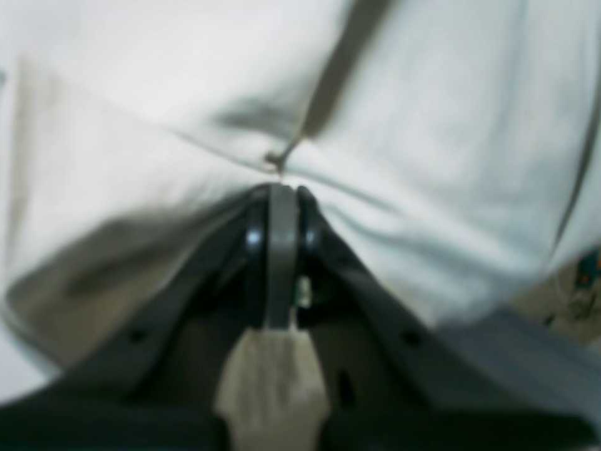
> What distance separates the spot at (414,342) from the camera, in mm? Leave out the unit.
64
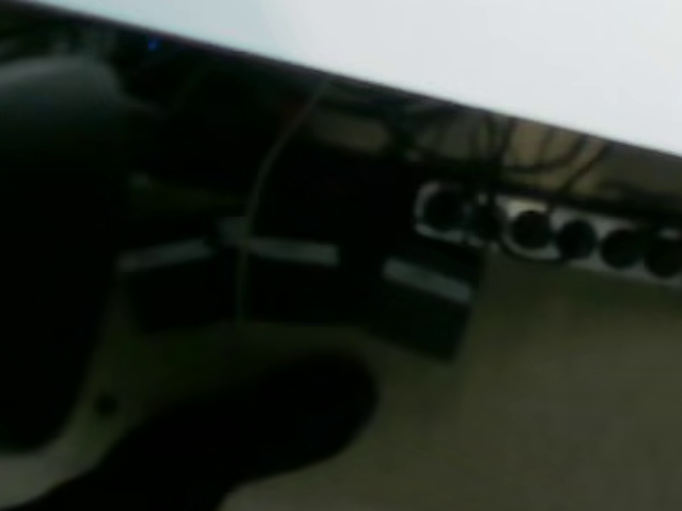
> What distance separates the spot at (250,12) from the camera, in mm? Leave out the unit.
188
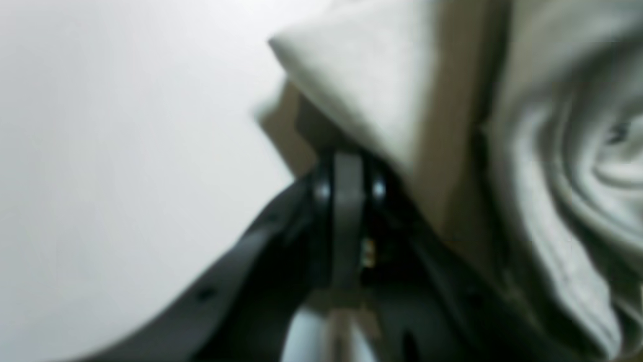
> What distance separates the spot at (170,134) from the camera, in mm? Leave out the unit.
97
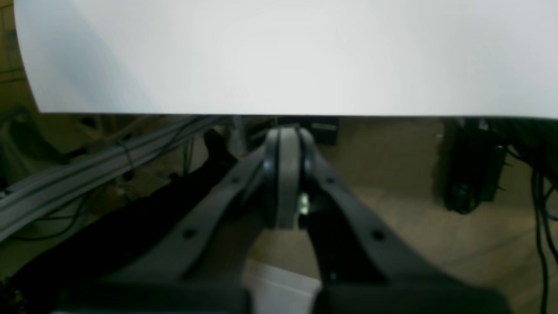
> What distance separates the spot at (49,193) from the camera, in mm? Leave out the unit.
460
